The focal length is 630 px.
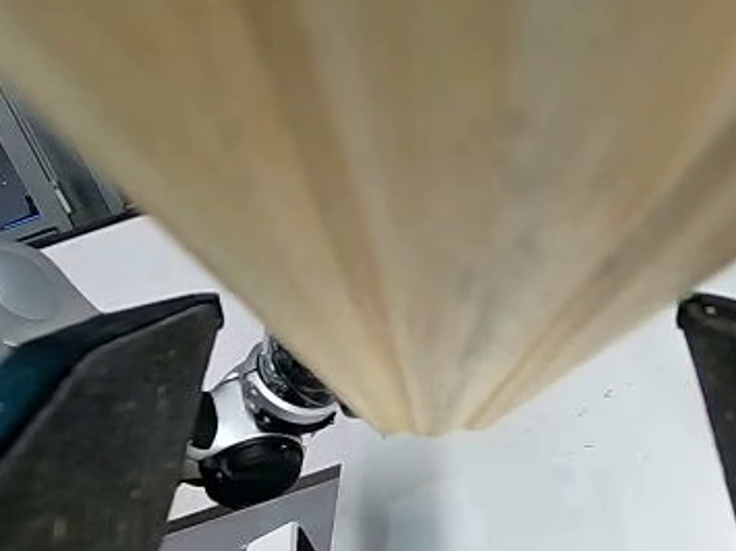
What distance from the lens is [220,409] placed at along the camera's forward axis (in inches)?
17.21

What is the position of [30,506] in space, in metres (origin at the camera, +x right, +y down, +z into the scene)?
(-0.031, 0.022, 0.065)

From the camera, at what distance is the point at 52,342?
0.265 feet

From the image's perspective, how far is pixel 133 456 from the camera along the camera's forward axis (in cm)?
8.3

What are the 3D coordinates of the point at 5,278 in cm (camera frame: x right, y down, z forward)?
(-16.5, 0.1, 32.6)

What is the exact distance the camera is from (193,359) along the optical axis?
0.326 ft

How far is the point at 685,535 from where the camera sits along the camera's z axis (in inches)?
14.51

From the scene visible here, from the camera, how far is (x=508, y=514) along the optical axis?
45.2 centimetres

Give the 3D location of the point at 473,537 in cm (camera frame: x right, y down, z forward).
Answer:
(7.6, 18.9, 44.9)

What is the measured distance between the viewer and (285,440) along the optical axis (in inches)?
17.10

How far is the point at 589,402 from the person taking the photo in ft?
1.723

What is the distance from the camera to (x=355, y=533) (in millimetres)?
506
